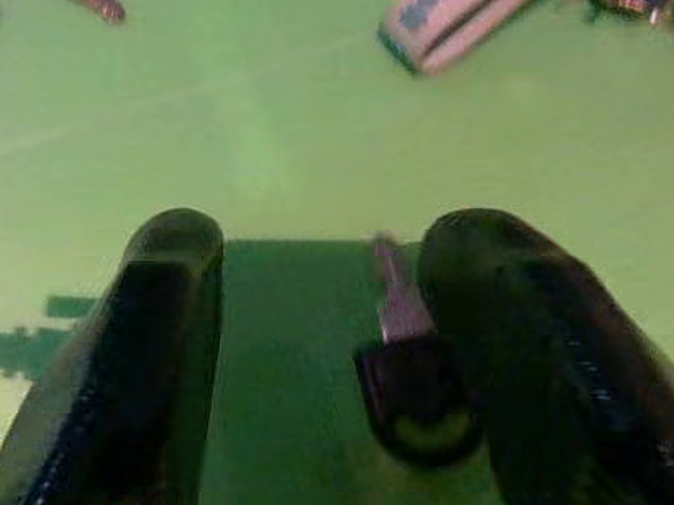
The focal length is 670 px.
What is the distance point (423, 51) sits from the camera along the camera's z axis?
143 mm

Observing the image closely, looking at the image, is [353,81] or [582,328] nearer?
[582,328]

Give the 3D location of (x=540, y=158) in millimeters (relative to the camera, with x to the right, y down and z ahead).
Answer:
(43, -20, 145)

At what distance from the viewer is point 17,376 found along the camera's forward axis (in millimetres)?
109

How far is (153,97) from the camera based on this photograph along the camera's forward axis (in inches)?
5.40

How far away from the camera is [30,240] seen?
0.393 feet

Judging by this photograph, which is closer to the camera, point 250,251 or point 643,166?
point 250,251

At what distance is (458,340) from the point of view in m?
0.106

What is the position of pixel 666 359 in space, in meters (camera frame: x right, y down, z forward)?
(0.033, 0.011, 0.071)

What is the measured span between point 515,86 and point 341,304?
6.8 centimetres

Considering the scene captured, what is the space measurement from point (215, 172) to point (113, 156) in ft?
0.068

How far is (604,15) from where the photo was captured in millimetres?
166

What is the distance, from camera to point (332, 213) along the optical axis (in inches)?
5.16

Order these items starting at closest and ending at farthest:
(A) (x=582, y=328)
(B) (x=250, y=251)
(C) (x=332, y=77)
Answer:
(A) (x=582, y=328)
(B) (x=250, y=251)
(C) (x=332, y=77)

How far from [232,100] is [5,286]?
59 mm

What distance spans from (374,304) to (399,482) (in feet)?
0.100

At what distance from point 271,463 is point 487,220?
2.04 inches

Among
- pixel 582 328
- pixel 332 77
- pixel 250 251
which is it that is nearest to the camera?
pixel 582 328

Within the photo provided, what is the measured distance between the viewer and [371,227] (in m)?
0.131

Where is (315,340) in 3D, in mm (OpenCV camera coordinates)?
(-4, 15, 119)

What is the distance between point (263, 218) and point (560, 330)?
0.228ft

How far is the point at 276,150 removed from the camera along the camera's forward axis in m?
0.136
